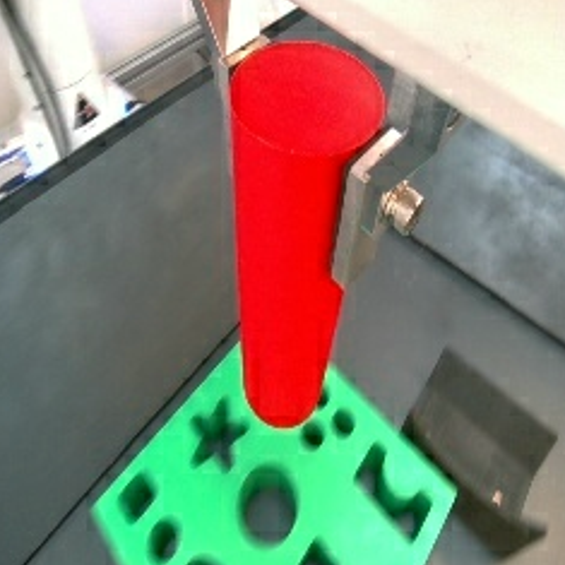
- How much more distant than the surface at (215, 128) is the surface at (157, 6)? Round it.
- approximately 44 cm
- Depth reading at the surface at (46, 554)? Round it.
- approximately 35 cm
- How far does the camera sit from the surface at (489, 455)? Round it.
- approximately 40 cm
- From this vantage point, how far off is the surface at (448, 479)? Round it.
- approximately 35 cm
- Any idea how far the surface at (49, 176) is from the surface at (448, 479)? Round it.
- approximately 45 cm
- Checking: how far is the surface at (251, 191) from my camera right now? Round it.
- approximately 13 cm
